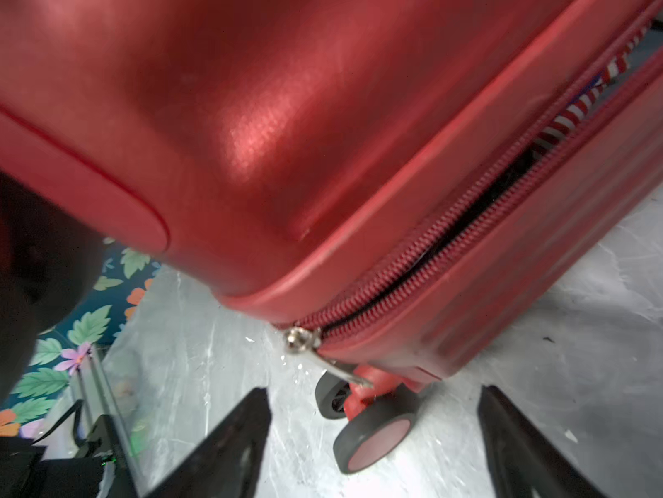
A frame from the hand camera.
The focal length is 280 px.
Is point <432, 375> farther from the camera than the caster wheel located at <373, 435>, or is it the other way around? the caster wheel located at <373, 435>
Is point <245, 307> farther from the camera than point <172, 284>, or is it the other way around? point <172, 284>
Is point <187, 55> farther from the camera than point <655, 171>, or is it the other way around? point <655, 171>
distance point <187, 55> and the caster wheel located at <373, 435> 0.176m
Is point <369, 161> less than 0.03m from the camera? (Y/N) N
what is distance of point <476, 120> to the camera 0.064m
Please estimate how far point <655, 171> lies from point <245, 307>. 0.184m
